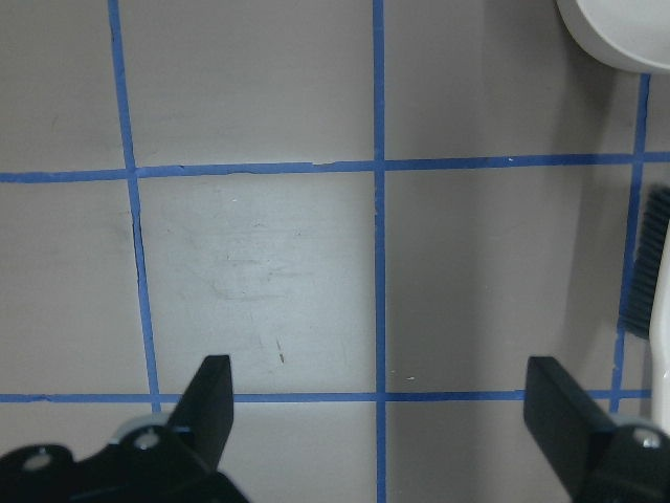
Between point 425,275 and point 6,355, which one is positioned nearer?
point 425,275

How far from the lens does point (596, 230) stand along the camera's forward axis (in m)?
0.47

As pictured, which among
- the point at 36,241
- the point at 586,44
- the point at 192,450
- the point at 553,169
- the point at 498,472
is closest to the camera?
the point at 192,450

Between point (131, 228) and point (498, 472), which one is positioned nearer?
point (131, 228)

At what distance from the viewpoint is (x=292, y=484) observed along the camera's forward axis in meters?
0.54

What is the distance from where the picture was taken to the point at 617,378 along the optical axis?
49.9 cm

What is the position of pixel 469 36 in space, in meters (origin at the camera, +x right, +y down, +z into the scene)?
(0.113, -0.192, 0.440)

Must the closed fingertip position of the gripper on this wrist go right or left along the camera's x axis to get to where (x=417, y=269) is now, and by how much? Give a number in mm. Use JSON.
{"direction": "right", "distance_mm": 61}

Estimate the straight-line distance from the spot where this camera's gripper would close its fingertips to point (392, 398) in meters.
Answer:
0.37

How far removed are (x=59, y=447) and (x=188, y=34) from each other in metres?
0.43

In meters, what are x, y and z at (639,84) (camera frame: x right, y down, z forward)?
(0.269, -0.151, 0.444)

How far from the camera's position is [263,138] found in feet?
1.52

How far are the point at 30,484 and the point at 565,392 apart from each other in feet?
0.38

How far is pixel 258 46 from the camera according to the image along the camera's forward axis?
0.45 m

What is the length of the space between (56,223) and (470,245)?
16.16 inches

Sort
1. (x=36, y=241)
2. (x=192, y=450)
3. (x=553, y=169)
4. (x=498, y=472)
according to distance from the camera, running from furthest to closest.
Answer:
(x=498, y=472) > (x=36, y=241) > (x=553, y=169) > (x=192, y=450)

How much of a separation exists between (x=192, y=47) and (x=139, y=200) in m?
0.15

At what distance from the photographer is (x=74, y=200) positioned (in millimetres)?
481

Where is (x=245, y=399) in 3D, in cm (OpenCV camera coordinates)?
(-10.4, 15.8, 51.7)

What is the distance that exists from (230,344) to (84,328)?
15.4 cm

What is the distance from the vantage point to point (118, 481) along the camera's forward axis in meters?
0.09

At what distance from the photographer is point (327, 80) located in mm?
452

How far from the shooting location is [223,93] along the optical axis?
1.498 ft

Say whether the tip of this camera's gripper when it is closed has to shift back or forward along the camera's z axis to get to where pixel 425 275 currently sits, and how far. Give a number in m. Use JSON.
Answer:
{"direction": "forward", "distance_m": 0.326}

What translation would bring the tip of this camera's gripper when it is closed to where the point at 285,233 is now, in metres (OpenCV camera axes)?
(-0.069, -0.055, 0.322)

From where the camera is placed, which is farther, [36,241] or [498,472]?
[498,472]

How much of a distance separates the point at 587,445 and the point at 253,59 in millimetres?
428
